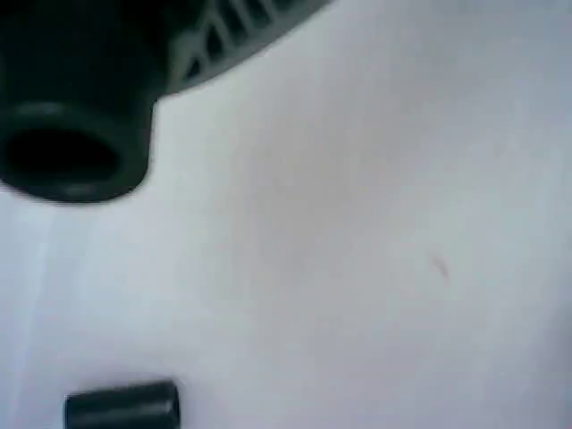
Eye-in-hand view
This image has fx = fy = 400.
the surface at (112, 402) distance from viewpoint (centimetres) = 23.7
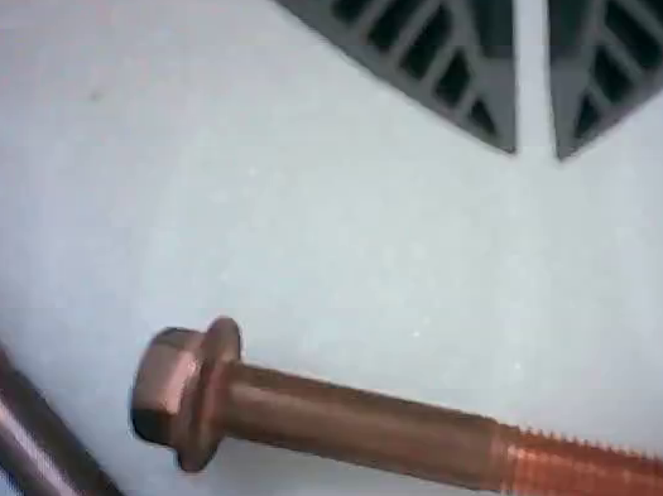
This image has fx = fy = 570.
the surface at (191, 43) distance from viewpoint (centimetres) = 14.5
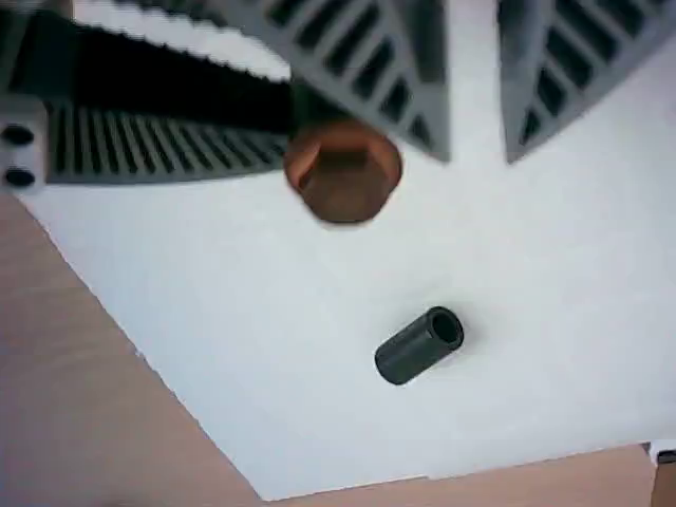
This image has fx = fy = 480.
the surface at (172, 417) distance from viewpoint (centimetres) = 25.7
